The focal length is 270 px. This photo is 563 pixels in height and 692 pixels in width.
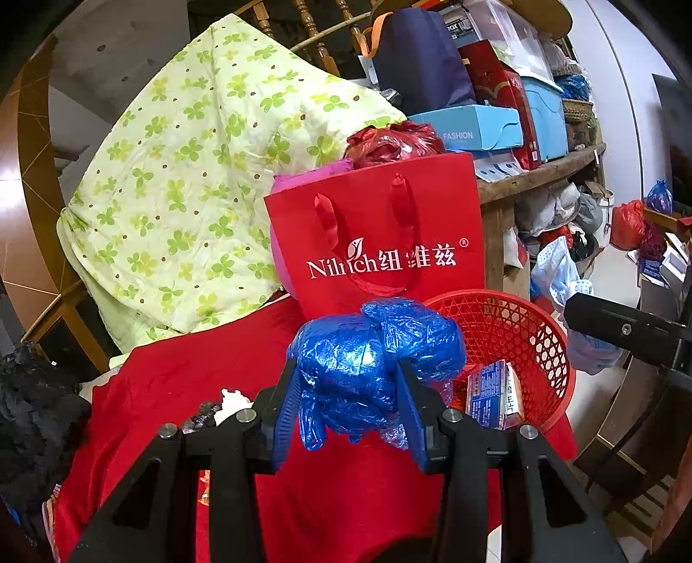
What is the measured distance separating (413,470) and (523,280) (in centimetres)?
85.9

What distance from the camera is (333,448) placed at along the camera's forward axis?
0.35 meters

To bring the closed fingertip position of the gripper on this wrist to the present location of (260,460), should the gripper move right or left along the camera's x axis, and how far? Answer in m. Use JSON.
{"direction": "left", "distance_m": 0.024}

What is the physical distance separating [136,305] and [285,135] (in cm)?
80.4

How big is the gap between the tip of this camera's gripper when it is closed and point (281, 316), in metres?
0.65

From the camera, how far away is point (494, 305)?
0.34m

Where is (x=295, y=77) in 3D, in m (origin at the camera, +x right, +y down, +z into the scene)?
(-0.167, -0.725, 0.645)

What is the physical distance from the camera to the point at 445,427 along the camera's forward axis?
7.0 centimetres

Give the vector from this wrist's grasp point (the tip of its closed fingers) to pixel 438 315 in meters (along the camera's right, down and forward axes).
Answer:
(0.048, -0.025, 0.001)

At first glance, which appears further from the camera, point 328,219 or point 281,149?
point 281,149

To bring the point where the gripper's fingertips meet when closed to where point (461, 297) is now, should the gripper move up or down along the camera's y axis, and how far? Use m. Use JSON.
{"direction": "up", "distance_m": 0.035}

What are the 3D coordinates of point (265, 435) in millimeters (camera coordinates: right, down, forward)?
(-25, 42, 71)

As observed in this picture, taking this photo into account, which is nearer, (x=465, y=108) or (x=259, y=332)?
(x=465, y=108)

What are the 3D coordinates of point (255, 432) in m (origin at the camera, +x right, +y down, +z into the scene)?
(-0.028, 0.042, 0.072)

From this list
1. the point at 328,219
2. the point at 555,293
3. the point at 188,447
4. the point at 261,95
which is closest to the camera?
the point at 188,447

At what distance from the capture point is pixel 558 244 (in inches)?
4.06

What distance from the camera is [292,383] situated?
100 millimetres

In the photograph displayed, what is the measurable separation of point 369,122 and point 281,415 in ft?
2.19

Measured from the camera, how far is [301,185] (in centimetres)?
39.0

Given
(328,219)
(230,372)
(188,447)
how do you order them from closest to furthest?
(188,447), (328,219), (230,372)

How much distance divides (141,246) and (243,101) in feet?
2.25

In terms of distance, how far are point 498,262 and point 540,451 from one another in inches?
26.57

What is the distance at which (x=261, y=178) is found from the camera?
0.77 metres

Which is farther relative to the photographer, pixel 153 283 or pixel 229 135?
pixel 153 283

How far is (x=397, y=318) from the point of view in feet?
0.41

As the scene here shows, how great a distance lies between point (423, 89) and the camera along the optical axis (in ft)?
1.66

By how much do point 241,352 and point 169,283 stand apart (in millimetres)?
524
